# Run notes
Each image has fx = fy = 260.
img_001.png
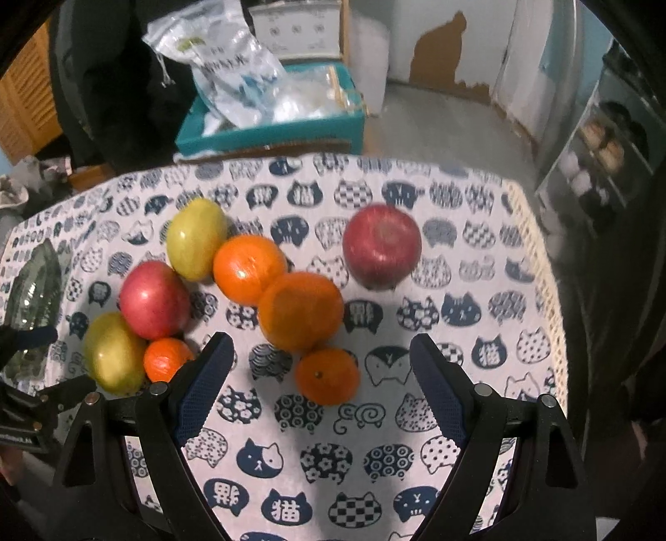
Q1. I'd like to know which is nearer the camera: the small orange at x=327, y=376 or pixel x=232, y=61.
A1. the small orange at x=327, y=376

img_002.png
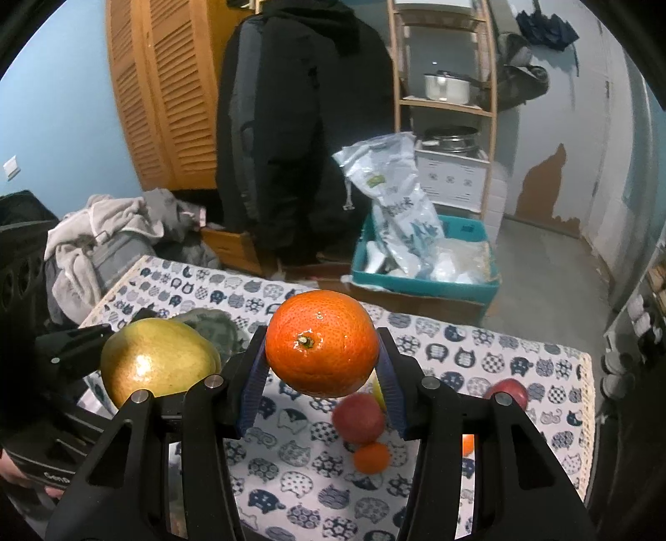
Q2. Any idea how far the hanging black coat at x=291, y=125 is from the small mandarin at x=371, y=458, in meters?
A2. 0.666 m

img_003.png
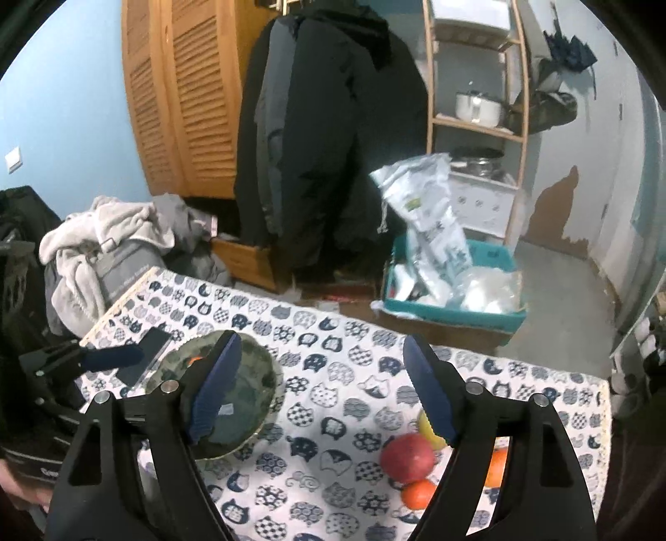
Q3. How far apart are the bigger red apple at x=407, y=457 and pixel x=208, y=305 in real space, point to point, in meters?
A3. 0.493 m

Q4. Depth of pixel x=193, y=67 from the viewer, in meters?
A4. 0.576 m

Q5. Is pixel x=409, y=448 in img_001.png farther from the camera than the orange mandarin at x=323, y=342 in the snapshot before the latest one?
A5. yes

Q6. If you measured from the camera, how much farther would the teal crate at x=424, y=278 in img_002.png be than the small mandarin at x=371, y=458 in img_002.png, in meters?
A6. 0.314 m

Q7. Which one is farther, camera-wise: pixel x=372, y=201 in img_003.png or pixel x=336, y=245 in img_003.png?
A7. pixel x=336, y=245 in img_003.png

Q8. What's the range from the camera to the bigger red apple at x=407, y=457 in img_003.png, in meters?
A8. 0.229 m

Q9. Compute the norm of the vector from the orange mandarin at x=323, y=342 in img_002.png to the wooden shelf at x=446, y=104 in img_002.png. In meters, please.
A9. 0.761 m

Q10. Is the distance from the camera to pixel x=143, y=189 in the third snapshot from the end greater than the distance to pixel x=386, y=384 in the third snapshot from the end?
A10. yes

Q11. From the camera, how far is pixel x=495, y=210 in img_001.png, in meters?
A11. 0.251 m

